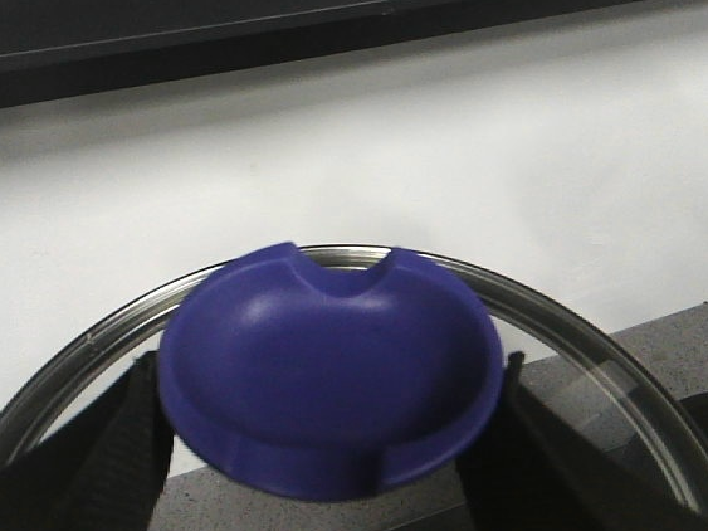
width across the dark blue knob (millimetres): 53
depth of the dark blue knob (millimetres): 102
